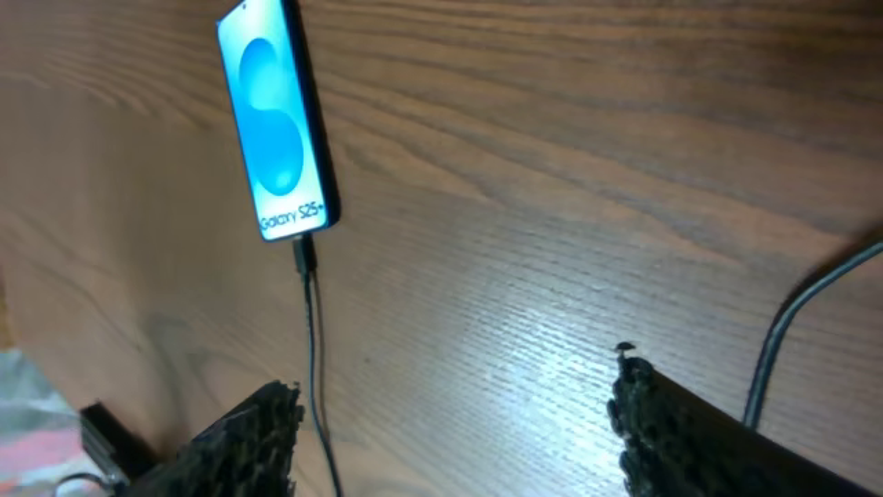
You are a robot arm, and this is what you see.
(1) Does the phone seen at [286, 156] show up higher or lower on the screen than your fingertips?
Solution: higher
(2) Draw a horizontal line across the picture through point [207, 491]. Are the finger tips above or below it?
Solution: above
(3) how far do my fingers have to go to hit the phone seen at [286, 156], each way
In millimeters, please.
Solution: left: 98, then up: 5, then forward: 210
